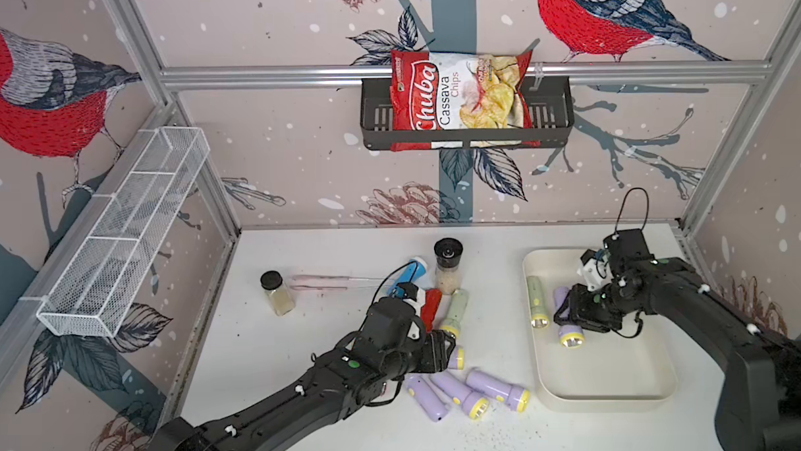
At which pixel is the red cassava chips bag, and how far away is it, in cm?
(429, 90), 88.5 cm
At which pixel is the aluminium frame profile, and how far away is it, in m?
(546, 76), 0.921 m
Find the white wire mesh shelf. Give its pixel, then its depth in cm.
(89, 295), 71.1 cm
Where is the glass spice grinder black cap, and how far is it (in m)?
(448, 251), 1.024 m
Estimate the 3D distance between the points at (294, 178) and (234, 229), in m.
0.241
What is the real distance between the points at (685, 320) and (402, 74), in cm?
63.1
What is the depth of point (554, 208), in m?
1.239
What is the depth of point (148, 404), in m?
0.929
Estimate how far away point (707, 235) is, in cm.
123.6
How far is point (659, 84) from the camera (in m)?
0.996
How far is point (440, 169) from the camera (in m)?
1.165
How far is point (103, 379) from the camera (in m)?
0.810
